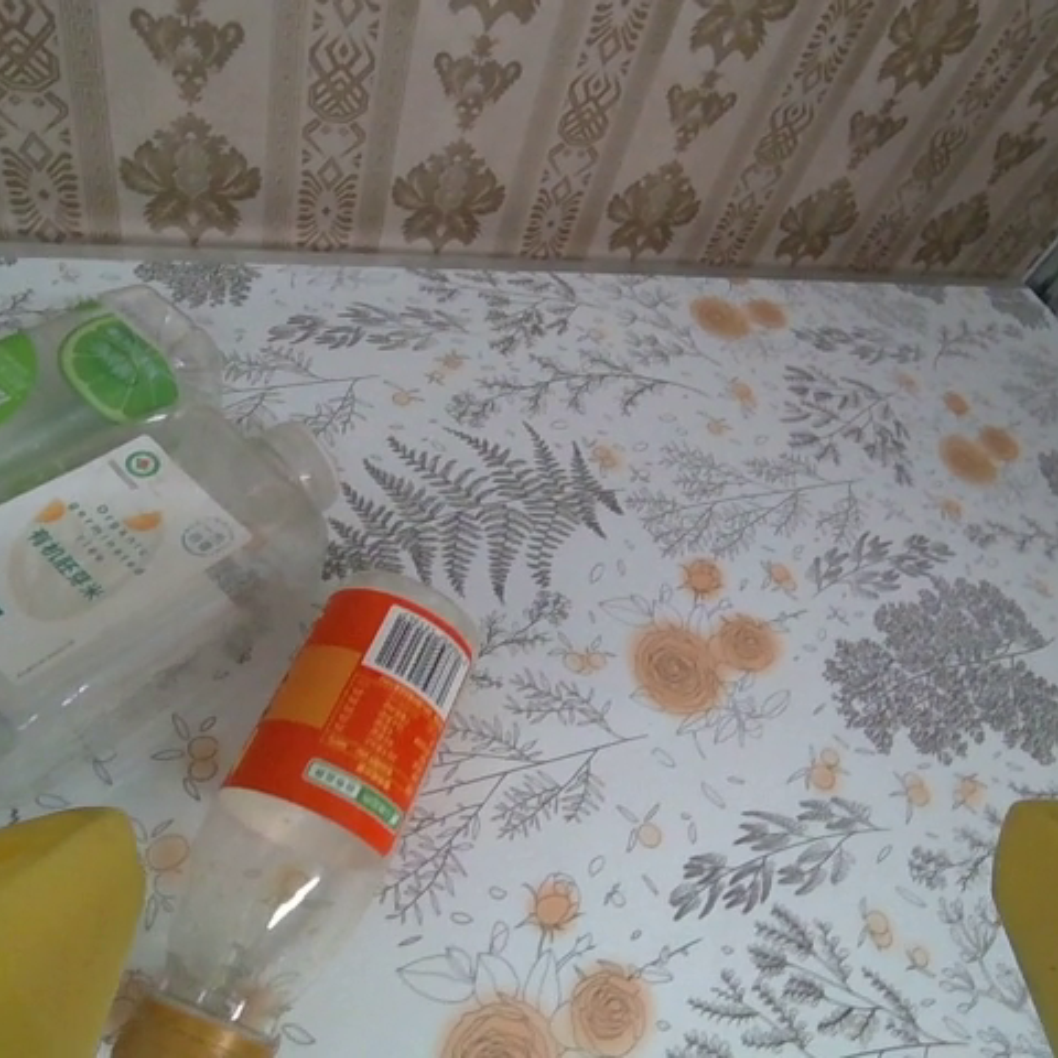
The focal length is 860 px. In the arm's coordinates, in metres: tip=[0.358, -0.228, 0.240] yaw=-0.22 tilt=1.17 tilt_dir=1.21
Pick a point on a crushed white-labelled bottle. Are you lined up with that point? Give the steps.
Crushed white-labelled bottle: at (69, 578)
Spot straight below the gripper: below the image
Offset right in the image ≈ -0.111 m
Offset up in the image ≈ 0.129 m
Image right, in the arm's axes = (cos(yaw), sin(yaw)) = (cos(-0.22), sin(-0.22)) = (0.976, -0.218)
Image up, in the arm's axes = (-sin(yaw), cos(yaw)) = (0.218, 0.976)
Move = offset right × image right + offset up × image up = -0.111 × (0.976, -0.218) + 0.129 × (0.218, 0.976) = (-0.080, 0.150) m
Target = tip + move = (0.358, -0.228) + (-0.080, 0.150) = (0.278, -0.078) m
Distance to move = √((-0.080)² + 0.150²) = 0.170 m
Lined up (within 0.02 m)? 0.170 ≥ 0.02, so no
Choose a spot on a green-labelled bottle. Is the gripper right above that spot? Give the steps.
Green-labelled bottle: at (40, 380)
Spot straight below the gripper: below the image
Offset right in the image ≈ -0.144 m
Offset up in the image ≈ 0.204 m
Image right, in the arm's axes = (cos(yaw), sin(yaw)) = (cos(-0.22), sin(-0.22)) = (0.976, -0.218)
Image up, in the arm's axes = (-sin(yaw), cos(yaw)) = (0.218, 0.976)
Move = offset right × image right + offset up × image up = -0.144 × (0.976, -0.218) + 0.204 × (0.218, 0.976) = (-0.096, 0.230) m
Target = tip + move = (0.358, -0.228) + (-0.096, 0.230) = (0.262, 0.002) m
Distance to move = √((-0.096)² + 0.230²) = 0.249 m
Lined up (within 0.02 m)? 0.249 ≥ 0.02, so no
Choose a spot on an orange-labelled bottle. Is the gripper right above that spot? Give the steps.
Orange-labelled bottle: at (362, 717)
Spot straight below the gripper: below the image
Offset right in the image ≈ -0.014 m
Offset up in the image ≈ 0.091 m
Image right, in the arm's axes = (cos(yaw), sin(yaw)) = (cos(-0.22), sin(-0.22)) = (0.976, -0.218)
Image up, in the arm's axes = (-sin(yaw), cos(yaw)) = (0.218, 0.976)
Move = offset right × image right + offset up × image up = -0.014 × (0.976, -0.218) + 0.091 × (0.218, 0.976) = (0.006, 0.092) m
Target = tip + move = (0.358, -0.228) + (0.006, 0.092) = (0.364, -0.136) m
Distance to move = √(0.006² + 0.092²) = 0.092 m
Lined up (within 0.02 m)? 0.092 ≥ 0.02, so no
